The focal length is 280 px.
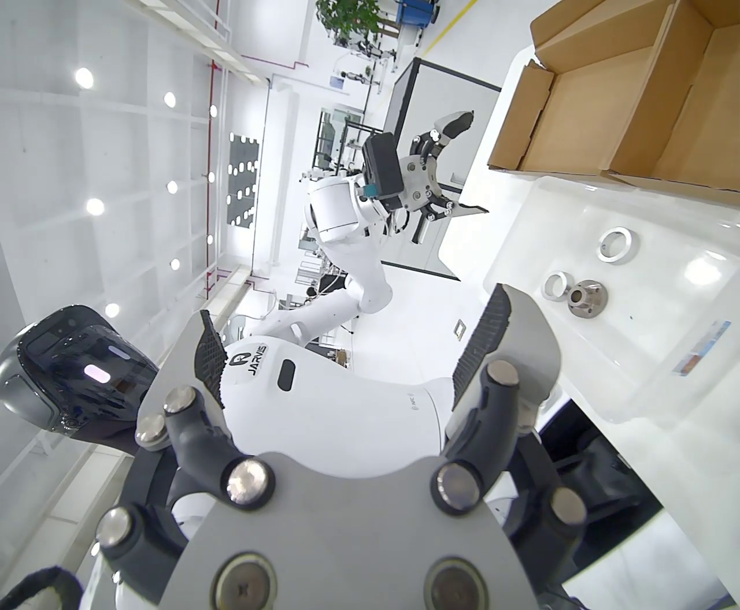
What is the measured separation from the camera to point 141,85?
365.2 centimetres

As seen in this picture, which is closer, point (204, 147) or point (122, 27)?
point (122, 27)

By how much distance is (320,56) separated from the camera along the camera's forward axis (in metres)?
4.852

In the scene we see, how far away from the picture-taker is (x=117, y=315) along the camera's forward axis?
166.42 inches

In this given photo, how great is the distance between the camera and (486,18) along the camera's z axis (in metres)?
2.256

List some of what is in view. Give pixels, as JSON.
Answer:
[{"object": "sticker", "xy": [699, 349]}]

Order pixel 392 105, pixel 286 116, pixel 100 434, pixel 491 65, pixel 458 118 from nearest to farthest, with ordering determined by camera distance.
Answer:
pixel 458 118, pixel 100 434, pixel 392 105, pixel 491 65, pixel 286 116

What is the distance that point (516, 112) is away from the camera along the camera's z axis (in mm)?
563

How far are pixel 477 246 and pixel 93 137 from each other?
4691 mm

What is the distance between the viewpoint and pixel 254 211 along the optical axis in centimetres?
614.5

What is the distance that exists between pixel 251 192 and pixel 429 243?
5856 millimetres

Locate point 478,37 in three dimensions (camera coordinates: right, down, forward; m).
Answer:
(1.168, -2.434, 2.395)

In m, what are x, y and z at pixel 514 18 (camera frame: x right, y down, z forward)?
(1.208, -2.087, 1.858)

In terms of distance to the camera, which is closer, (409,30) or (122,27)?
(122,27)

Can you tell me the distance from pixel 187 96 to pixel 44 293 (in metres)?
3.784

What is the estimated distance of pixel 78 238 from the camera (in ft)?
11.059

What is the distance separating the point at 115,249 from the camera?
3.932m

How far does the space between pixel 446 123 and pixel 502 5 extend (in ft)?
9.773
